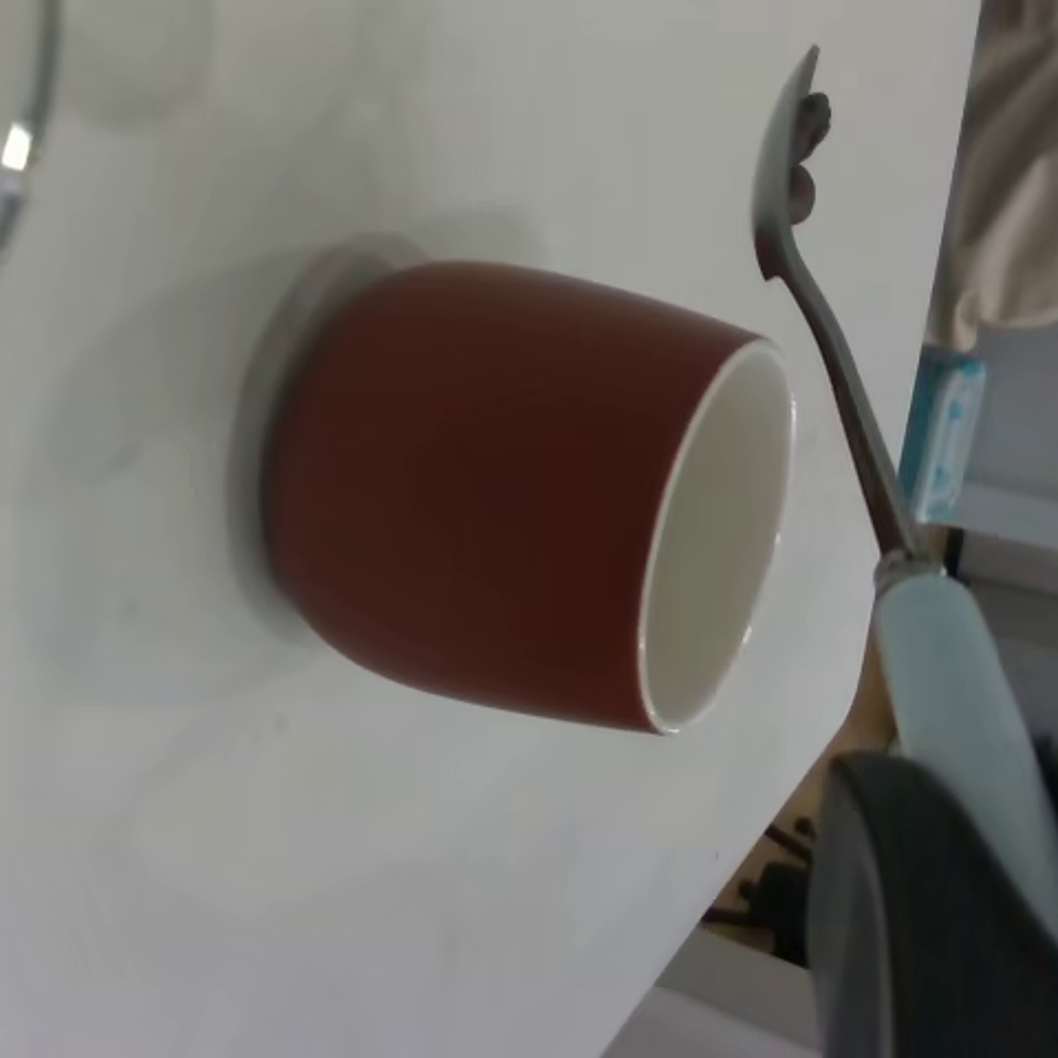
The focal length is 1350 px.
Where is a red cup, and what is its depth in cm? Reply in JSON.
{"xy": [530, 463], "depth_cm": 24.7}
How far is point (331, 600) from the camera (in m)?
0.275
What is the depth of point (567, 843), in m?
0.488
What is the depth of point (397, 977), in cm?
39.5
